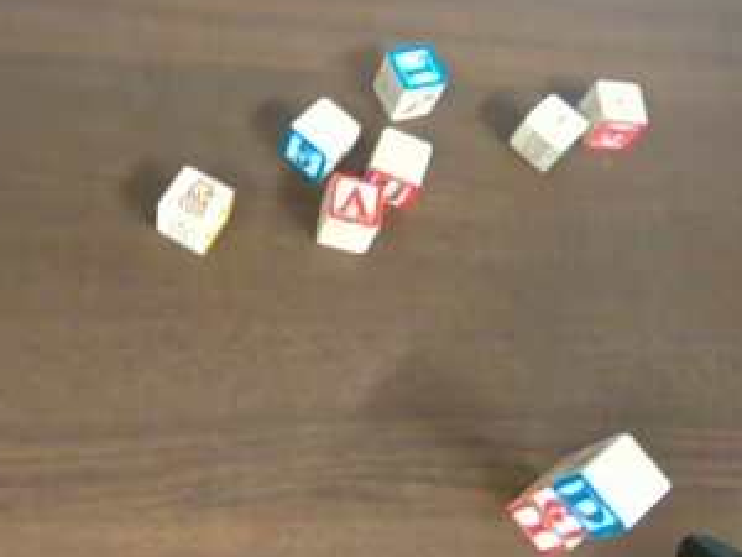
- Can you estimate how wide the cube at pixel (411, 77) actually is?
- I'd put it at 4.2 cm.
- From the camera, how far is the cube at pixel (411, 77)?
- Roughly 49.0 cm.
